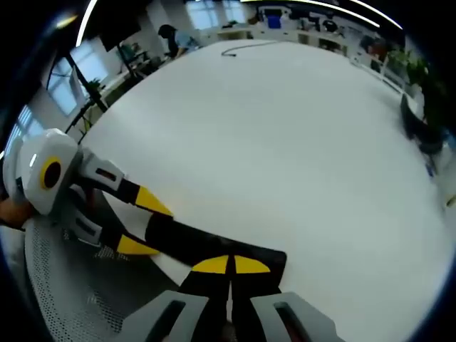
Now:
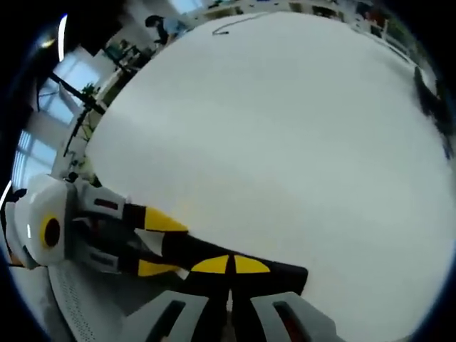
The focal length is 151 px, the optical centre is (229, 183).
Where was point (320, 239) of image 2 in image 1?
[299, 230]
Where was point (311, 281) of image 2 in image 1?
[291, 269]
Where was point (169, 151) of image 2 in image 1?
[167, 147]
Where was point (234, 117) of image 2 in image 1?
[228, 125]
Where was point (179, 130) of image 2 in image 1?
[179, 131]
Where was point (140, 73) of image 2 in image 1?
[146, 80]
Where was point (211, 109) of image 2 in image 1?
[210, 117]
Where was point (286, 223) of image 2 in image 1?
[267, 213]
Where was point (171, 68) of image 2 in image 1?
[177, 79]
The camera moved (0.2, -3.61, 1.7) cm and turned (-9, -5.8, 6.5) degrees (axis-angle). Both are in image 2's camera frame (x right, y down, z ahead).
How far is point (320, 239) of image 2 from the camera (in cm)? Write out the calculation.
Same point in image 1: (299, 230)
Lens distortion: too large to triangulate
Depth ≈ 11.6 cm
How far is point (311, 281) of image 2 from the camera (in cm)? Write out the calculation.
Same point in image 1: (291, 269)
Lens distortion: too large to triangulate
Depth ≈ 10.6 cm
